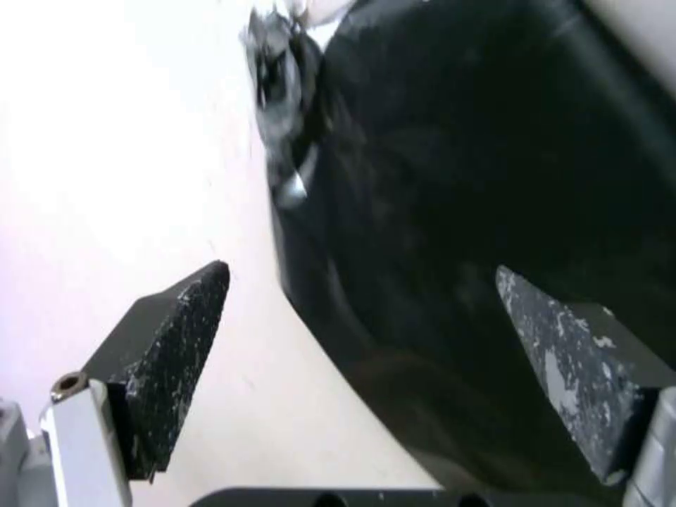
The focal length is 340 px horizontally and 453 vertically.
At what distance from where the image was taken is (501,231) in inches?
8.82

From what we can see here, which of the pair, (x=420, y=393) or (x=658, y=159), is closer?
(x=658, y=159)

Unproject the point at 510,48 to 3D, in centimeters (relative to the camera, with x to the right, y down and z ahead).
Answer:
(9.5, -8.7, 18.8)

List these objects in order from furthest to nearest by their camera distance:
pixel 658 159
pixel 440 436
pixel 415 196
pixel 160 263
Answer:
pixel 160 263
pixel 440 436
pixel 415 196
pixel 658 159

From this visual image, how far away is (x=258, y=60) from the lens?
0.867ft

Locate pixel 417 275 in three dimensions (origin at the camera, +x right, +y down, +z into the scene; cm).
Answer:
(5.8, 1.1, 25.4)

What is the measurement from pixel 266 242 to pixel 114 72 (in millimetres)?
233

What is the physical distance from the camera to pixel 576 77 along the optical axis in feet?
0.597

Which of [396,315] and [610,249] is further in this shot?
[396,315]

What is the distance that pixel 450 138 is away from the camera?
21.8 cm

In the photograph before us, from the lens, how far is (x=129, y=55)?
14.64 inches

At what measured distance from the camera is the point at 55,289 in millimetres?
663

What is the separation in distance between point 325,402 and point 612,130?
0.363 meters

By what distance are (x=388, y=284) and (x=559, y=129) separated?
0.134m

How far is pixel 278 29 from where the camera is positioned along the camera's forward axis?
258mm

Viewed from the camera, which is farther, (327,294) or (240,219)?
(240,219)

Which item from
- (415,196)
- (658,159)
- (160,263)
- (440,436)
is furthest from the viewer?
(160,263)

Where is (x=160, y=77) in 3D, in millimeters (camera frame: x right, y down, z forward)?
(-191, -144, 365)

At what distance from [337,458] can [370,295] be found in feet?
0.921

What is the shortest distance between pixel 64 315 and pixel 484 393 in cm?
79.1

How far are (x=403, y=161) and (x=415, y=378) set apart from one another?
0.142 meters

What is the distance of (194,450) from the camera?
67.8 centimetres

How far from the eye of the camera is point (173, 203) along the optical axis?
434mm
